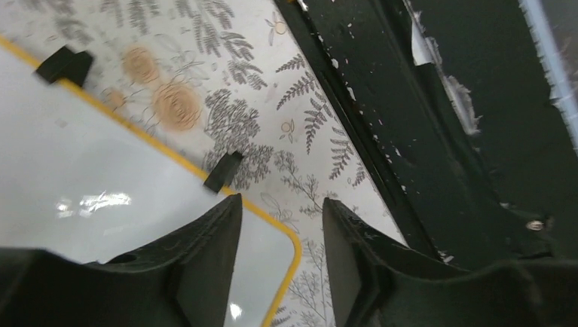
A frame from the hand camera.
[request] Along the viewing direction, how far away is point (169, 224) in cm? A rough figure will do. Answer in JSON.
[reply] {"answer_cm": 30}
[request] Depth of the black rail at (430, 132) from the viewer in cm? A rough figure will do. Answer in JSON.
[reply] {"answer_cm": 25}
[request] Estimate the distance between the camera and point (347, 81). [cm] A rough figure will do. Answer in JSON.
[reply] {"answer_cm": 24}
[request] How far is the black rail at (430, 132) away from point (347, 81) in cm? A rough figure will do. Answer in JSON.
[reply] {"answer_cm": 7}
[request] For this image, determine the depth of point (523, 212). [cm] A rough figure will do. Answer in JSON.
[reply] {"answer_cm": 26}
[request] what depth is point (310, 258) at
[cm] A rough figure will do. Answer in JSON.
[reply] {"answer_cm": 30}
[request] Is the separation between point (150, 227) and the camera under 10 cm? Answer in JSON.
[reply] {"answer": false}
